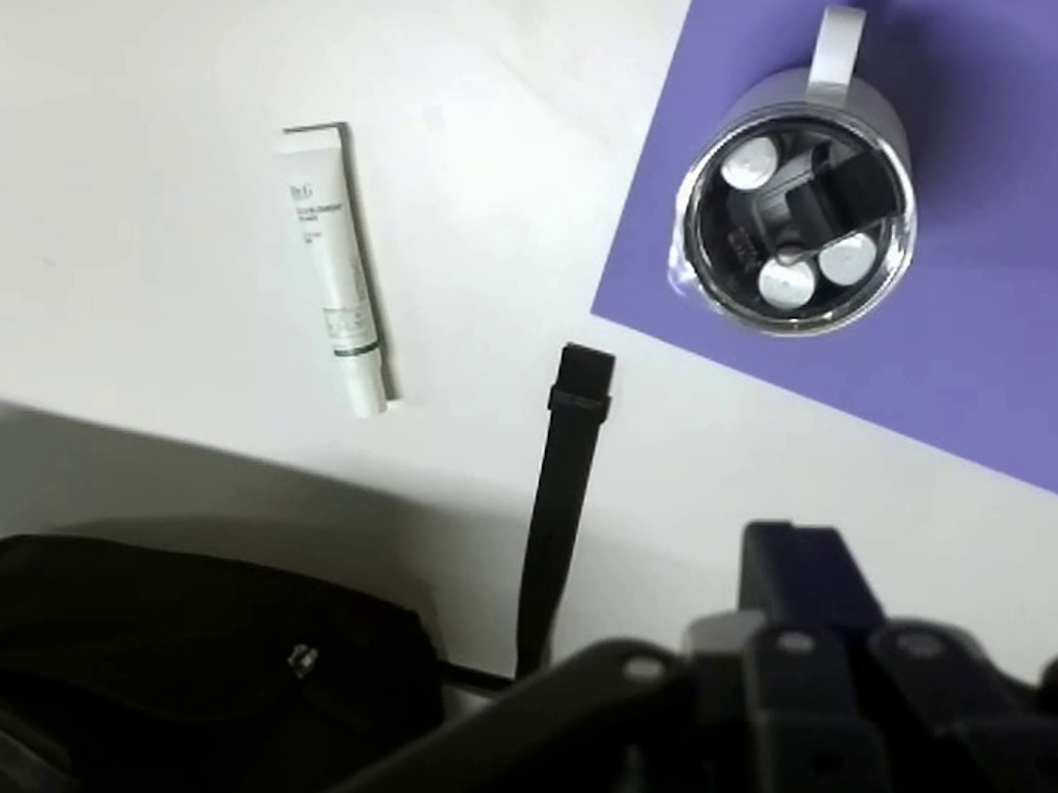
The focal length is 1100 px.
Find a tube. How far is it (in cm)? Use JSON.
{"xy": [328, 255], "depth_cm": 53.3}
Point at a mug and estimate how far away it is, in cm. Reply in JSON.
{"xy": [802, 223], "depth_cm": 39.8}
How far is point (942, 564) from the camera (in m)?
0.556
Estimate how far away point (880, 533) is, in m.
0.556
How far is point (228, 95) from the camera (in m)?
0.523
